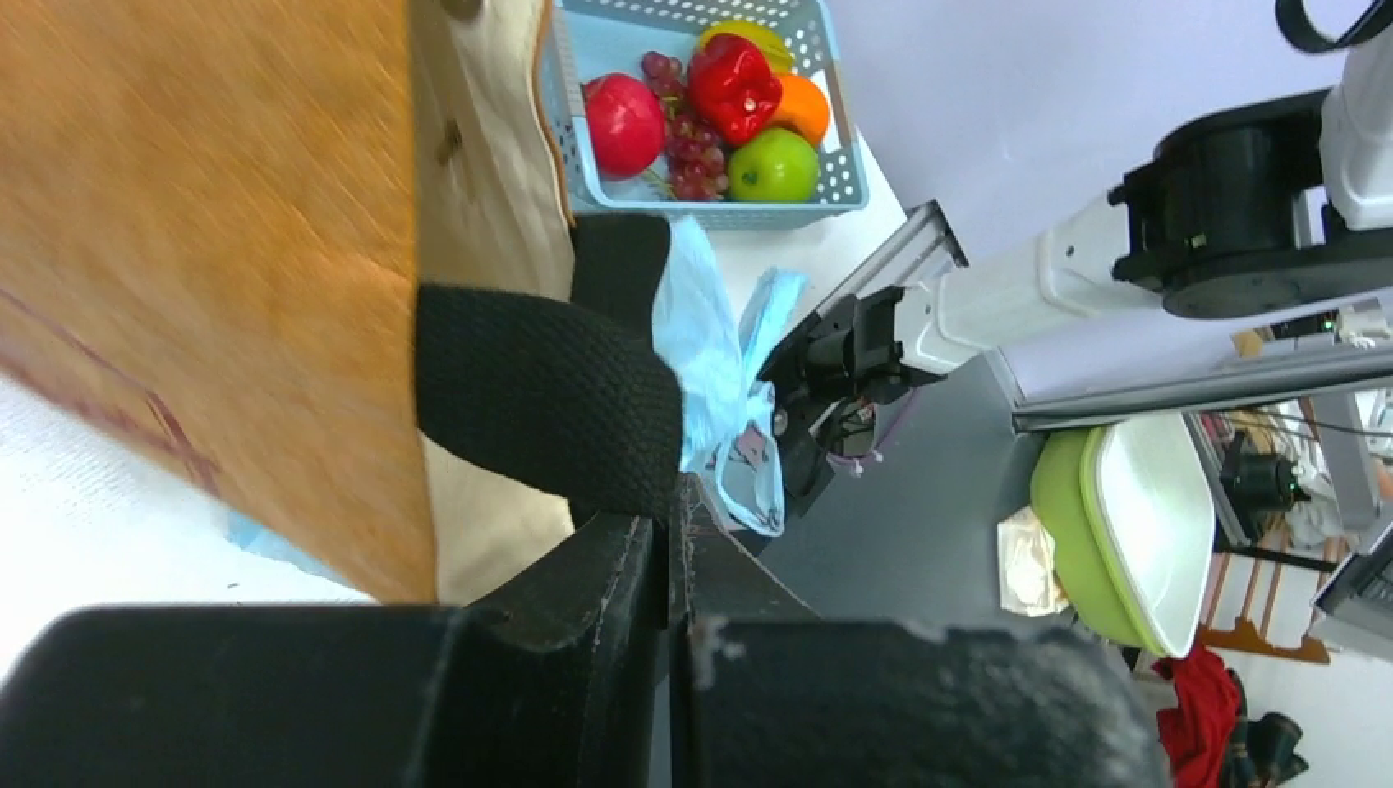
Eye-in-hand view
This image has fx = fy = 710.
What is the camera-relative position of the red pepper, in centimetres, with the axes x right, y down, z forward? (3.3, -26.0, 57.4)
